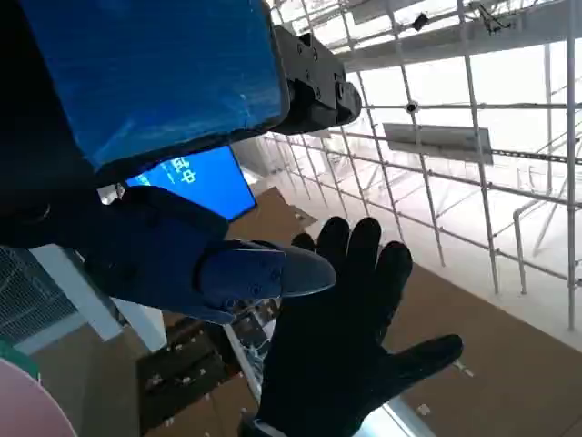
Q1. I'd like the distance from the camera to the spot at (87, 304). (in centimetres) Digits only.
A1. 92.4

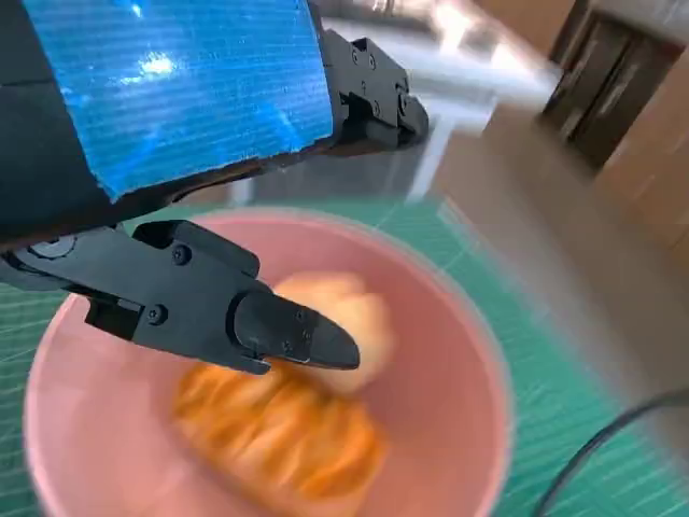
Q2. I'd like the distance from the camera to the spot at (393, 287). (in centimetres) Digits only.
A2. 23.0

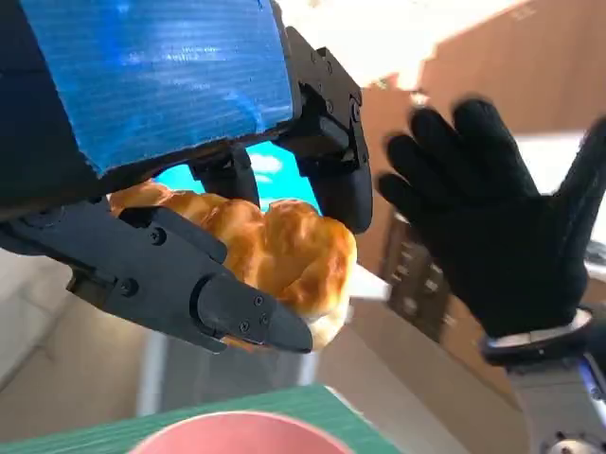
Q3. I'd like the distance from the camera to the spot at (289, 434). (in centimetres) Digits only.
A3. 31.8

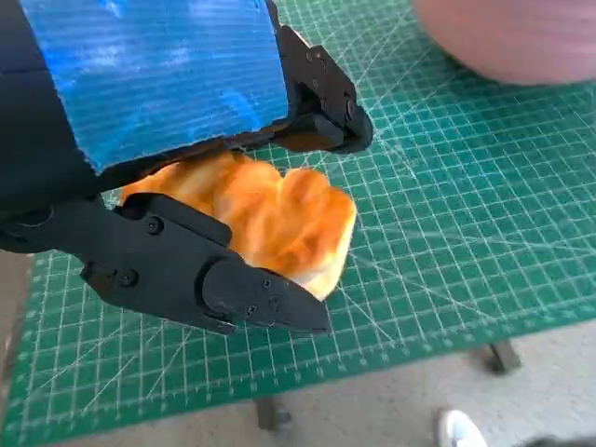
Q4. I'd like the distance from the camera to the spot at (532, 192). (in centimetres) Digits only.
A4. 20.3

